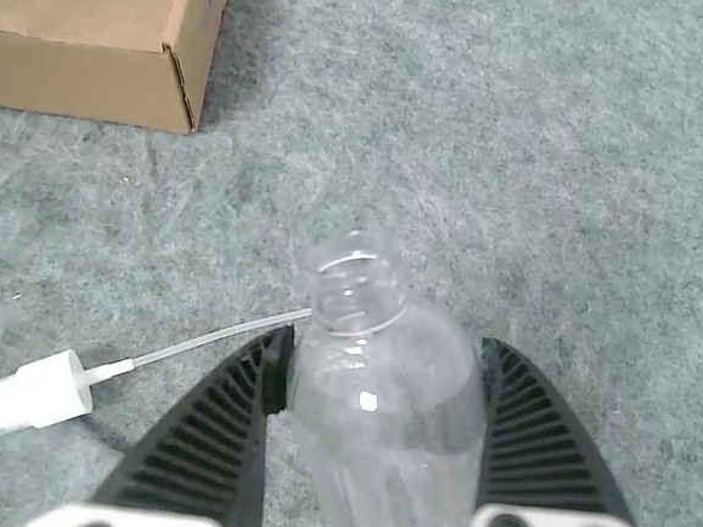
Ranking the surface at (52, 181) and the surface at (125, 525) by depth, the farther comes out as the surface at (52, 181).
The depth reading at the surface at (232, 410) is 10 cm.
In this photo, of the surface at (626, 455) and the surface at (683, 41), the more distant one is the surface at (683, 41).
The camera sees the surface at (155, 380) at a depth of 20 cm.
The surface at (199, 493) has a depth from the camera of 8 cm.
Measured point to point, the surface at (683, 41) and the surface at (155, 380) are 32 cm apart.
